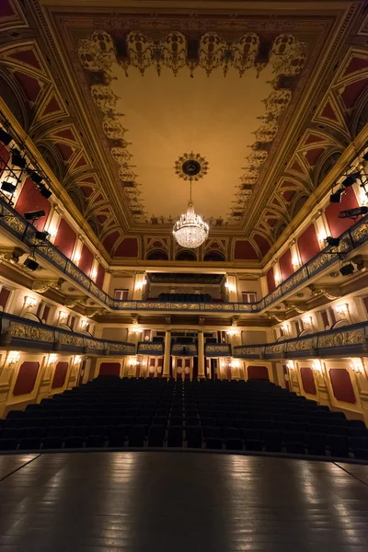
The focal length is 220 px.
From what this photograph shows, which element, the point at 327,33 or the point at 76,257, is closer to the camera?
the point at 327,33

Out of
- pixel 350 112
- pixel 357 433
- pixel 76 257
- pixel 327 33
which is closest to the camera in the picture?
pixel 357 433

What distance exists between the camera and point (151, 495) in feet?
7.68

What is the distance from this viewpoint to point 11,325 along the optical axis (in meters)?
5.58

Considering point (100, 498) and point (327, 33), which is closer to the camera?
point (100, 498)

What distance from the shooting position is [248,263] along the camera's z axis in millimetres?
16422

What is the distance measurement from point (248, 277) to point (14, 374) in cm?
1439

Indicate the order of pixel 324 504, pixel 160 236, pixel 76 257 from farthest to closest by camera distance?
pixel 160 236, pixel 76 257, pixel 324 504

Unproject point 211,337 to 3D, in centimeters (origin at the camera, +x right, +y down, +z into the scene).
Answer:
(201, 452, 1606)

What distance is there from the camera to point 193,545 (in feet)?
5.61

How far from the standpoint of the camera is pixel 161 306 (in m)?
14.6

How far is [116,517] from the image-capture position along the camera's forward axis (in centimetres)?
201

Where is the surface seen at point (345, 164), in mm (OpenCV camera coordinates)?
(5831, -4037, 7848)

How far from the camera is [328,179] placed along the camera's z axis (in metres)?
8.68

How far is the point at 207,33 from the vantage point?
612 centimetres

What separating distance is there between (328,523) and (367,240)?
247 inches

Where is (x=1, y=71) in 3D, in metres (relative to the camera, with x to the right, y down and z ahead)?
(-5.38, -6.03, 6.40)

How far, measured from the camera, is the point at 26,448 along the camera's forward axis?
4.20 meters

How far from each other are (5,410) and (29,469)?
237 inches

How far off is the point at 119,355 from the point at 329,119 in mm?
14817

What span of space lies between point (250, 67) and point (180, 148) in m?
3.53

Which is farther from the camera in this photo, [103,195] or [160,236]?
[160,236]

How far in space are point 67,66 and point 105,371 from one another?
14.1 m
